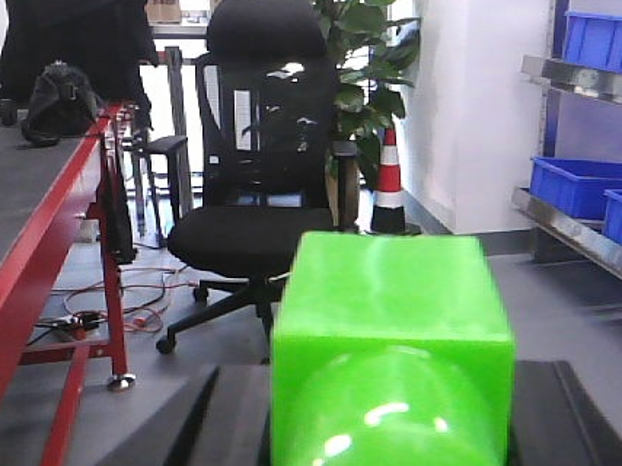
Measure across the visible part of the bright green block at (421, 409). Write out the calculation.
Real span ≈ 3.0 cm
Opposite edges: (271, 409), (510, 409)
Span in pixels = 510 − 271 = 239 px
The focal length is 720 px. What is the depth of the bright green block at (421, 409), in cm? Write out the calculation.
Distance = focal length × real span ÷ span in pixels = 720 × 3.0 ÷ 239 = 9.0 cm
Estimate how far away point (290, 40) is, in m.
2.54
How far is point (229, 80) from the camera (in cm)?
255.2
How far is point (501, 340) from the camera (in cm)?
8.9
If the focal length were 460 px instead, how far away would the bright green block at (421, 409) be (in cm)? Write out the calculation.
Distance = focal length × real span ÷ span in pixels = 460 × 3.0 ÷ 239 = 5.8 cm
